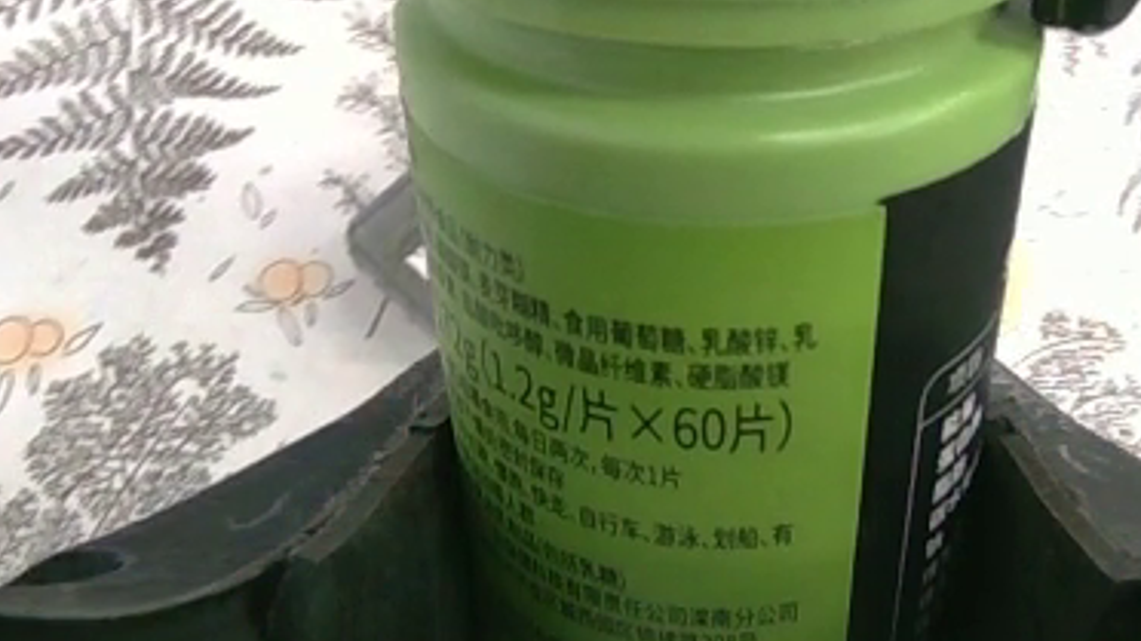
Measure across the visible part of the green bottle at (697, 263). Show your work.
Actual size: about 4.3 cm
Edge pixels: (430, 263), (1001, 263)
Apparent size = 1001 - 430 = 571 px
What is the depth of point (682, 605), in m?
0.094
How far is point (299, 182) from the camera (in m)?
0.291
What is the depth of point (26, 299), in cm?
27.2
